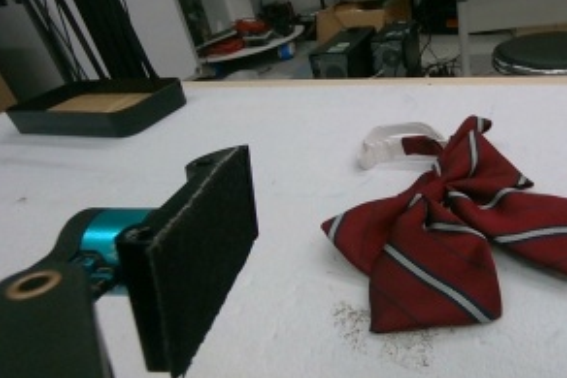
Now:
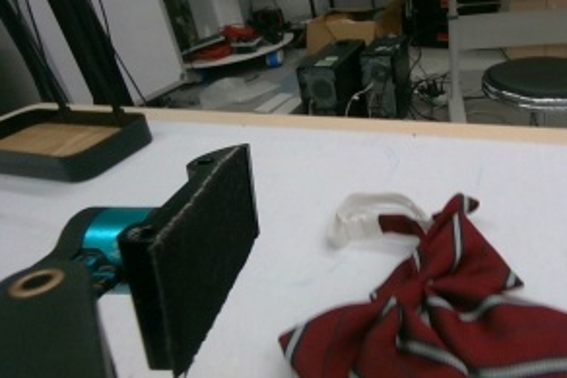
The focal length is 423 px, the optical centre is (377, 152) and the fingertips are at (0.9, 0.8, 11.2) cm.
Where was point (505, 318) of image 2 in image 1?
[516, 202]
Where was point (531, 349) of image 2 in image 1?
[538, 221]
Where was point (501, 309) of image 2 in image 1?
[513, 195]
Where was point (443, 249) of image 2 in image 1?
[461, 158]
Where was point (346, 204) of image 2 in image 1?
[371, 134]
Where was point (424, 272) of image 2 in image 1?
[445, 175]
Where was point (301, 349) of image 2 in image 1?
[342, 231]
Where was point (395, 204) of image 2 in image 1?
[416, 133]
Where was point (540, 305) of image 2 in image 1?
[547, 194]
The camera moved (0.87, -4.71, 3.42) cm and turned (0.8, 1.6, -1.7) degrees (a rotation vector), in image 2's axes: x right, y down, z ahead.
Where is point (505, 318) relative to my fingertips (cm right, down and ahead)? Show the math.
Same point in image 1: (516, 202)
Lens distortion: small
Corrected for the turn = (516, 202) rotated by (-0.8, -1.6, 1.7) degrees = (502, 211)
Disparity in y = 211 − 318 = -107 px
Pixels from centre = 211 − 152 = 59 px
Depth = (focal length × move down − pixels from centre × move ahead) / disparity = (423 × (-4.71) − 59 × 3.42) / (-107) = (-1992.33 − 201.78) / (-107) = -2194.11 / (-107) = 20.5 cm
Right of the camera ≈ 6.3 cm
Down from the camera ≈ 8.2 cm
From the fingertips = (right, down, depth) − fingertips = (6.3, 8.2, 20.5) − (0.9, 0.8, 11.2) = (5.4, 7.4, 9.3) cm
If I closed now, would that point be between the fingertips? no
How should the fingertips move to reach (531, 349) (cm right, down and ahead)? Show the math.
Same point in image 1: (538, 221)
Lens distortion: small
Corrected for the turn = (538, 221) rotated by (-0.8, -1.6, 1.7) degrees = (523, 231)
Disparity in y = 231 − 349 = -118 px
Pixels from centre = 231 − 152 = 79 px
Depth = (focal length × move down − pixels from centre × move ahead) / disparity = (423 × (-4.71) − 79 × 3.42) / (-118) = (-1992.33 − 270.18) / (-118) = -2262.51 / (-118) = 19.2 cm
Right of the camera ≈ 7.0 cm
Down from the camera ≈ 9.1 cm
From the fingertips = (right, down, depth) − fingertips = (7.0, 9.1, 19.2) − (0.9, 0.8, 11.2) = (6.1, 8.3, 8.0) cm
If I closed now, would that point be between the fingertips? no
